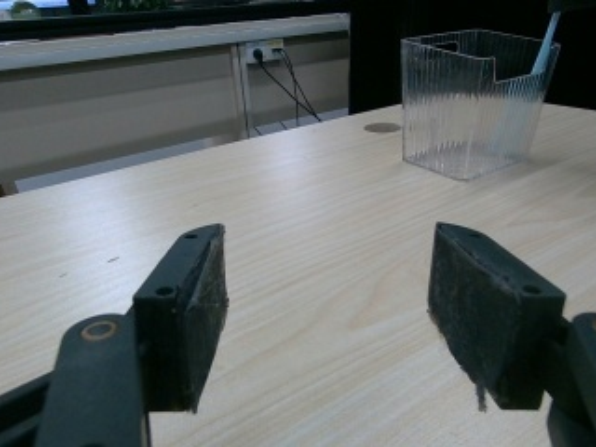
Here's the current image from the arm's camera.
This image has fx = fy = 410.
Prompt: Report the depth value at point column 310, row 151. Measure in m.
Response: About 0.458 metres.

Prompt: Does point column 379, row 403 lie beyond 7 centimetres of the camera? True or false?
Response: true

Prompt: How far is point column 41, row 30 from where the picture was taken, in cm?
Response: It's 85.7 centimetres away.

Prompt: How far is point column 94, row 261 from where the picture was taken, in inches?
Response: 11.1 inches, roughly.

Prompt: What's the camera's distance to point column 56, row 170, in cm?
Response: About 136.3 centimetres.

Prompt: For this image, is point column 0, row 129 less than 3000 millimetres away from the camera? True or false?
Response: true

